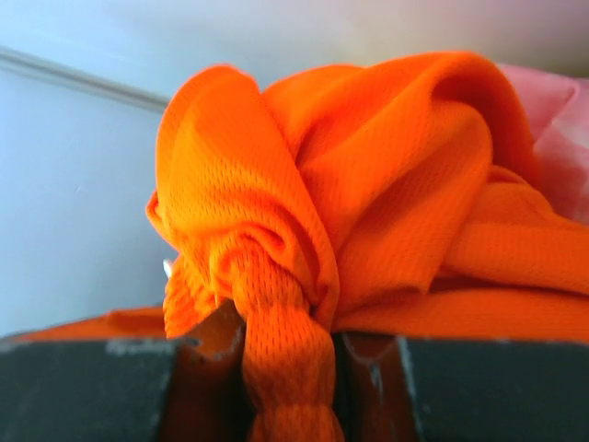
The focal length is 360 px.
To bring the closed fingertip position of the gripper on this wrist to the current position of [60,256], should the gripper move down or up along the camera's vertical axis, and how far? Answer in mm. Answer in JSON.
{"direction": "down", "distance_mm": 42}

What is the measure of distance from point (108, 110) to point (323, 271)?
72.5 cm

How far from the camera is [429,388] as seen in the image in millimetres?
31

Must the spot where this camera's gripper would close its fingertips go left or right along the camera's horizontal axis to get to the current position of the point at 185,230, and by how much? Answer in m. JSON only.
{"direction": "left", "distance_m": 0.031}

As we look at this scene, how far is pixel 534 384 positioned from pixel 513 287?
0.095 meters

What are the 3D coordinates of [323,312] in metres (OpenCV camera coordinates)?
(0.006, 0.021, 0.088)

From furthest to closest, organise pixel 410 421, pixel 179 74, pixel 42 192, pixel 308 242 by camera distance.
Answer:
pixel 42 192 → pixel 179 74 → pixel 308 242 → pixel 410 421

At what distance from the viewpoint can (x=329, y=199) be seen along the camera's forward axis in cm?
10.4

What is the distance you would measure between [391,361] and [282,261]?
0.180 feet

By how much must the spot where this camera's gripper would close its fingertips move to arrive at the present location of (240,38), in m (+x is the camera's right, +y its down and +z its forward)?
(-0.053, -0.196, 0.190)

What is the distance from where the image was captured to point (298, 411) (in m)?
0.068

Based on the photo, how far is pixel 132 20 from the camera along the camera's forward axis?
0.348 metres

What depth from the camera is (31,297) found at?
68.1 cm

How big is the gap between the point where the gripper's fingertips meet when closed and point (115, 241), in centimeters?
69.7

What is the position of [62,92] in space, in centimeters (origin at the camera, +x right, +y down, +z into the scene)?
(-41.8, -23.4, 63.1)

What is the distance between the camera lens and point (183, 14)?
31.4cm

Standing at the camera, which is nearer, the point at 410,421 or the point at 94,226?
the point at 410,421

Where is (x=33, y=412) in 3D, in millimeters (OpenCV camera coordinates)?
(-22, 16, 30)

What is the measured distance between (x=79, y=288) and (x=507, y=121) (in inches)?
31.48

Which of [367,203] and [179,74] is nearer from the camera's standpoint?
[367,203]

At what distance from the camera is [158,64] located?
1.605 feet

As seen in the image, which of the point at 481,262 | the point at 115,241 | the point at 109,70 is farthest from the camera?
the point at 115,241

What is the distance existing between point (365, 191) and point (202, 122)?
0.165 feet

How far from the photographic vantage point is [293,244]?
8.7 centimetres

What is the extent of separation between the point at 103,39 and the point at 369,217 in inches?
17.97

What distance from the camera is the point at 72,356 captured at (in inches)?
1.30

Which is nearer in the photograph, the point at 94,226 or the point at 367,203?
the point at 367,203
